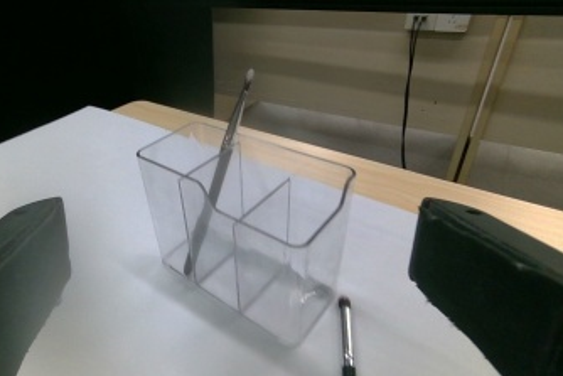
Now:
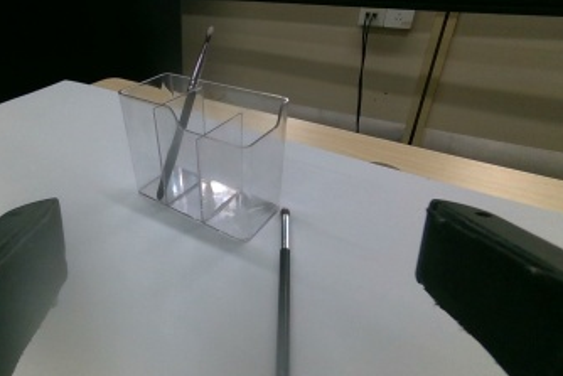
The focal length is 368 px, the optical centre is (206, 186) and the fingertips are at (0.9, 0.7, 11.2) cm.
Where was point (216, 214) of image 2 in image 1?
[256, 302]
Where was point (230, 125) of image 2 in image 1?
[275, 202]
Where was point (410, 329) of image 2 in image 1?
out of view
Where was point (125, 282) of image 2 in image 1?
out of view
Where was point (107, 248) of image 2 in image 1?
[122, 346]
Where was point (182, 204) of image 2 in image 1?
[214, 284]
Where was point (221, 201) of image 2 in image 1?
[262, 282]
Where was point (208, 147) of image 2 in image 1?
[248, 236]
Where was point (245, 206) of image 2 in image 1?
[293, 292]
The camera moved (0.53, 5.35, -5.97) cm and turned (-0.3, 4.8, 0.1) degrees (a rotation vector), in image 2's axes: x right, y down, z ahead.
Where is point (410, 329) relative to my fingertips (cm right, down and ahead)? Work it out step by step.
In image 1: out of view, so can't triangulate
Depth by eye ≈ 21.9 cm
Right of the camera ≈ 12.3 cm
Down from the camera ≈ 8.6 cm
Offset = (right, down, depth) - fingertips = (12.3, 8.6, 21.9) - (0.9, 0.7, 11.2) = (11.4, 7.9, 10.7) cm
Between the fingers? no
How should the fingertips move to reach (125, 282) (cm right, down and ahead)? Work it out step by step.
In image 1: out of view, so can't triangulate
Depth by eye ≈ 26.2 cm
Right of the camera = (x - centre x) * depth / focal length = (125 - 206) * 26.2 / 368 = -5.8 cm
Down from the camera = (y - centre y) * depth / focal length = (282 - 186) * 26.2 / 368 = 6.8 cm
Offset = (right, down, depth) - fingertips = (-5.8, 6.8, 26.2) - (0.9, 0.7, 11.2) = (-6.7, 6.1, 15.0) cm
Between the fingers? no
